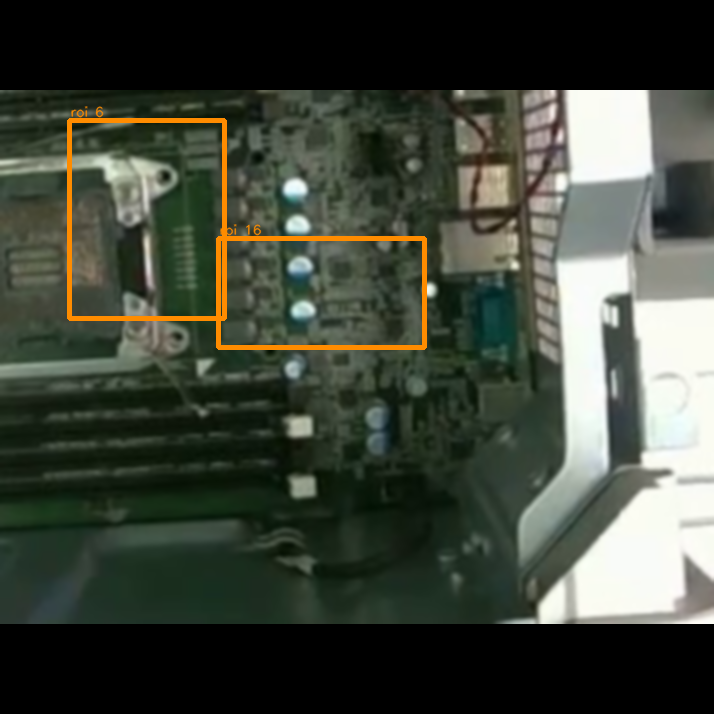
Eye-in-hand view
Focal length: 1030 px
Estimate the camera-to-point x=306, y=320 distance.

0.351 metres

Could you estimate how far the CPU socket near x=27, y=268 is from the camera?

0.349 metres

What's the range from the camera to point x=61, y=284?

0.350 metres

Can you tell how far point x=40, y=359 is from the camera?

0.354 metres

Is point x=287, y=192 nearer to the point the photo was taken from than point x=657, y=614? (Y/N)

N

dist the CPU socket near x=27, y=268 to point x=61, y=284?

0.013 metres

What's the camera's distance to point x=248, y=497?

0.366 metres

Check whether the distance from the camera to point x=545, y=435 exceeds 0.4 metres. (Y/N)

N

